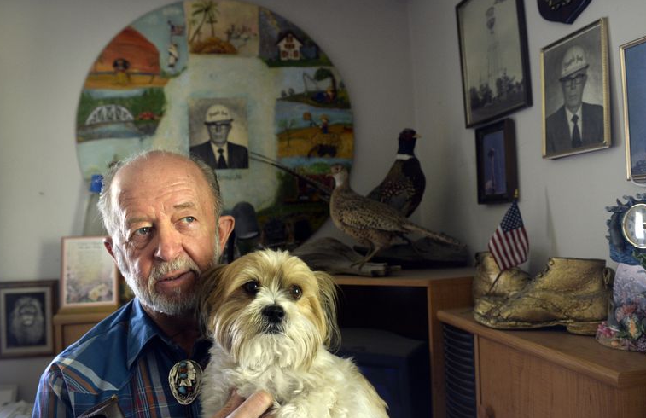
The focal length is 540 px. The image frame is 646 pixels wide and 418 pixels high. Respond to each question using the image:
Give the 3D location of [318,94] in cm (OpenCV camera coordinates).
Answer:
(-2, -63, 296)

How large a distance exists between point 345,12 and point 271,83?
59 cm

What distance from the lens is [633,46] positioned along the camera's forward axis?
4.59 ft

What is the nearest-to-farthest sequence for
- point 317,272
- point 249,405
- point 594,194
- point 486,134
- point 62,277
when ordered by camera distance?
point 249,405
point 317,272
point 594,194
point 486,134
point 62,277

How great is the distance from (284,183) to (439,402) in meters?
1.43

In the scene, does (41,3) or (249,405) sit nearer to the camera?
(249,405)

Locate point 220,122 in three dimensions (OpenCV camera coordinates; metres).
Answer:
(-0.55, -0.46, 2.89)

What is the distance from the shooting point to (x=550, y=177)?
1.81 metres

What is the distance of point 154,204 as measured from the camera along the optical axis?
1.23 meters

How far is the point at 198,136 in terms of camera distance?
288 cm

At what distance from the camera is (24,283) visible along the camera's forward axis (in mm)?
2724

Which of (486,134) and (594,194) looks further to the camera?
(486,134)

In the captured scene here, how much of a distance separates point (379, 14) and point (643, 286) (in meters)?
2.30

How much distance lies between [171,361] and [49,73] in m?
2.15

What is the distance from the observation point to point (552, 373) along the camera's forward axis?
1.24 meters

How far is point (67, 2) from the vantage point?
9.26ft

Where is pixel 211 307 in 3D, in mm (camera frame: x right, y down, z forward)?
(-235, 207, 1135)

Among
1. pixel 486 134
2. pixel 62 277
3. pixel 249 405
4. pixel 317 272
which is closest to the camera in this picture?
pixel 249 405

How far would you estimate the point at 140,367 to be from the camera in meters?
1.23

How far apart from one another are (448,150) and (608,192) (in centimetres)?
111

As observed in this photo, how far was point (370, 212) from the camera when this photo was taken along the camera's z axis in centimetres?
215

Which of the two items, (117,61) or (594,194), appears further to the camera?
(117,61)

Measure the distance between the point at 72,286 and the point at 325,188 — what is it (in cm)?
133
